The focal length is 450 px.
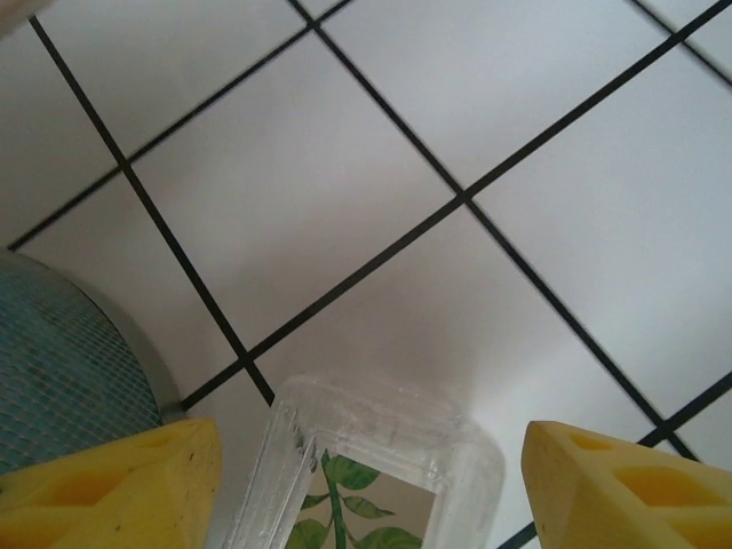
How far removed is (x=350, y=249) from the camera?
16.8 cm

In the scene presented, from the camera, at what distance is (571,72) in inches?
6.68

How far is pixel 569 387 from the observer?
0.15 meters

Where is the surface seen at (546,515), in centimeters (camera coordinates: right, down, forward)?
(3.4, 4.4, 8.3)

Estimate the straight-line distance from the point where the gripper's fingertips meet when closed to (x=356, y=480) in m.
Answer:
0.01

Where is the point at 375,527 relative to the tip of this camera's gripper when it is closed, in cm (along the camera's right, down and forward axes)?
(0.1, 1.8, 0.0)

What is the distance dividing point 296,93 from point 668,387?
0.17 m

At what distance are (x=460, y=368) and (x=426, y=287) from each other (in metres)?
0.03

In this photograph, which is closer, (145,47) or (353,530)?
(353,530)

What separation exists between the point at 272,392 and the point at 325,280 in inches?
1.75

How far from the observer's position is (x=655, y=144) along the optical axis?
160mm

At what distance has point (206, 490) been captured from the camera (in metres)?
0.09

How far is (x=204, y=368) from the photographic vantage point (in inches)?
6.56

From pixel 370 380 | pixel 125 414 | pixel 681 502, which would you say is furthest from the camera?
pixel 370 380

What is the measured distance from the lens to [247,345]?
0.17 meters

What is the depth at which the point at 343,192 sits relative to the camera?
0.17 meters

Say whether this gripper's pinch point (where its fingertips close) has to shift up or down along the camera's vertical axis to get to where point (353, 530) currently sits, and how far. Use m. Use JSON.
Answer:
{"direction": "down", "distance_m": 0.019}

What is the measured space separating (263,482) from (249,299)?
79mm

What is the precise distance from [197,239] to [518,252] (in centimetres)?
12.2

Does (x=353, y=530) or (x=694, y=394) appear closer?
(x=353, y=530)

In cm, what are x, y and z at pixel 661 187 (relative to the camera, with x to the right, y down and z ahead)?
(10.4, -3.1, 15.6)

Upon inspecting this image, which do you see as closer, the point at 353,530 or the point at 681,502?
the point at 681,502

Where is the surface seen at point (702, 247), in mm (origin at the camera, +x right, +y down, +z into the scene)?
(114, -10, 150)

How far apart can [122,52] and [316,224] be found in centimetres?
12.6

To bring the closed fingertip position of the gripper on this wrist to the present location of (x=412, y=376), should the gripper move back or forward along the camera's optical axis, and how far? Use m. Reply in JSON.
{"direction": "forward", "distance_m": 0.062}

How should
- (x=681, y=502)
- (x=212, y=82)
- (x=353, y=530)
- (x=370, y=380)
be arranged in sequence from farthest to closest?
1. (x=212, y=82)
2. (x=370, y=380)
3. (x=353, y=530)
4. (x=681, y=502)

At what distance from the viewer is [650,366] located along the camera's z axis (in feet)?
0.48
